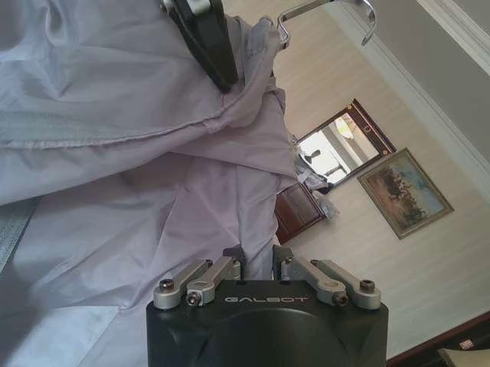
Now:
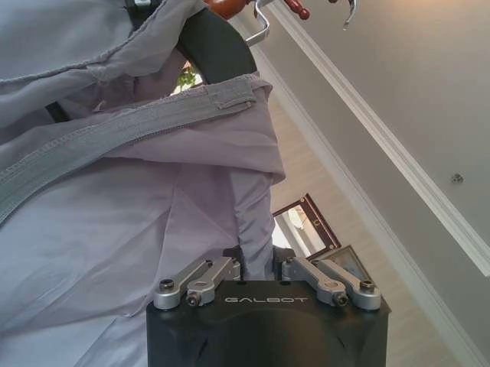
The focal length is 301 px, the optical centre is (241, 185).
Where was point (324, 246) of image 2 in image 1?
[377, 153]
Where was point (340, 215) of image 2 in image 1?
[393, 117]
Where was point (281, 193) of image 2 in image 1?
[325, 103]
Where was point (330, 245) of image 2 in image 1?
[383, 151]
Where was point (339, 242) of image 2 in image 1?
[394, 147]
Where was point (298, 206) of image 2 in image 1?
[346, 115]
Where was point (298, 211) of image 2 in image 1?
[346, 120]
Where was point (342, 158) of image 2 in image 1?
[393, 51]
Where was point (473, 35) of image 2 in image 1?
out of view
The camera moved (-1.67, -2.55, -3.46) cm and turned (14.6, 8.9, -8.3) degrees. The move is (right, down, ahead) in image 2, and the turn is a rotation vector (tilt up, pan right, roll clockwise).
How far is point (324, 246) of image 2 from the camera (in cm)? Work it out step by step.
Match in image 1: (377, 153)
Lens distortion: small
With the camera's turn undone = (377, 153) rotated by (-14.6, -8.9, 8.3) degrees = (323, 246)
Shift in x = 323 - 324 = -1 px, too small to triangulate
Depth ~ 354.5 cm
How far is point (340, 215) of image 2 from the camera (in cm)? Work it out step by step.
Match in image 1: (393, 117)
Lens distortion: small
With the camera's turn undone = (393, 117) rotated by (-14.6, -8.9, 8.3) degrees = (338, 214)
Shift in x = 338 - 340 = -2 px, too small to triangulate
Depth ~ 370.7 cm
